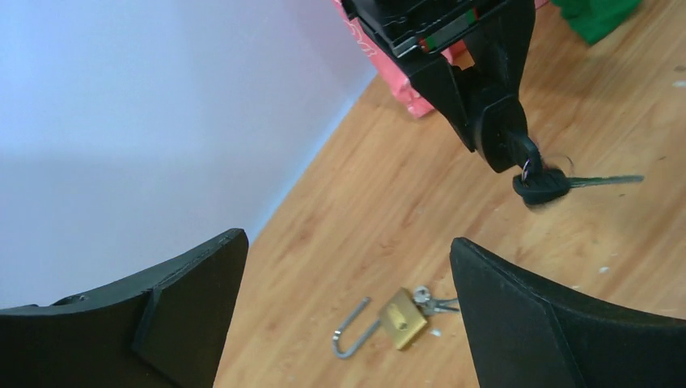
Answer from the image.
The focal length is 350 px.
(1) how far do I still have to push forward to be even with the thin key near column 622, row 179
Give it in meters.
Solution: Around 0.134 m to go.
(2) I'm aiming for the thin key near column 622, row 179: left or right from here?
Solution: Hmm, right.
